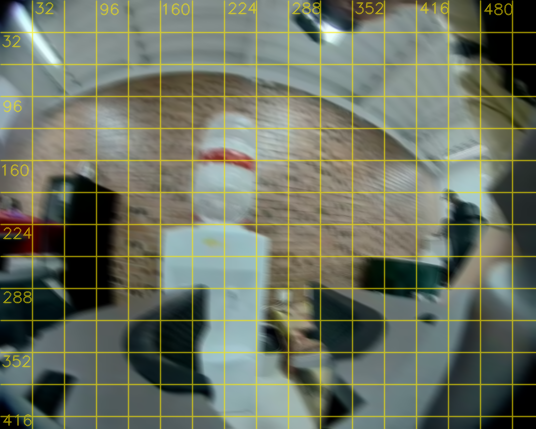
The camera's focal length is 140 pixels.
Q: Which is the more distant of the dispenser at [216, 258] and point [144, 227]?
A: point [144, 227]
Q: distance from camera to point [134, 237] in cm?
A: 74.4
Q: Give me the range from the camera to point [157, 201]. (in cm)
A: 82.1
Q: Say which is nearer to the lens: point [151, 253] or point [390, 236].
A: point [151, 253]
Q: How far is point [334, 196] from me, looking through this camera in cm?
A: 121.0
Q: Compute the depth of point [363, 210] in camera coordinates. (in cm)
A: 130.4
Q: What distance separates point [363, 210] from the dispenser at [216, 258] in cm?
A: 148.8
